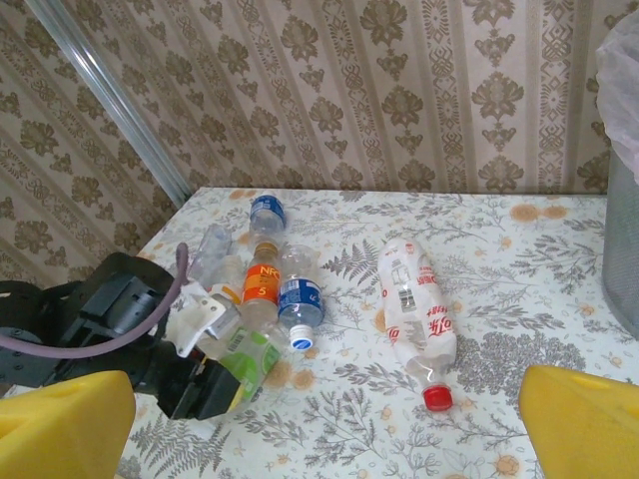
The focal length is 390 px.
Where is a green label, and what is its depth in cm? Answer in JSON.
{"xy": [252, 356], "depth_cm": 50.3}
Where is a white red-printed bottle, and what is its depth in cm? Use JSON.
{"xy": [420, 331], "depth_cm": 48.5}
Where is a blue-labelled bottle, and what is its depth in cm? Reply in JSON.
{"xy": [301, 313], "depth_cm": 53.7}
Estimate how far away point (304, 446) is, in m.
0.449
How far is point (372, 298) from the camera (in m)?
0.570
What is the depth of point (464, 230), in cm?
60.6
